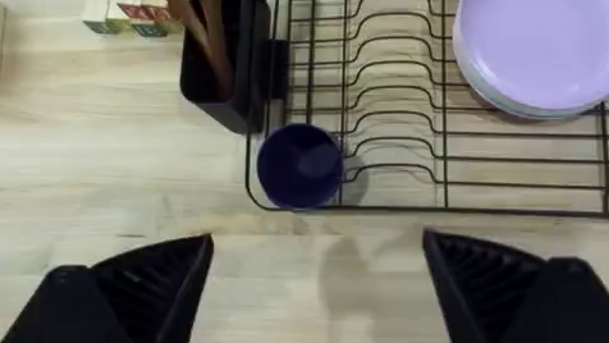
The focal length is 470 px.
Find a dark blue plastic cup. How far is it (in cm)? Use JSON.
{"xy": [301, 156], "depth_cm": 49.4}
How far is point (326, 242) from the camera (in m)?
0.504
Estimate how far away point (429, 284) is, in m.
0.486
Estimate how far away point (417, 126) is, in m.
0.515
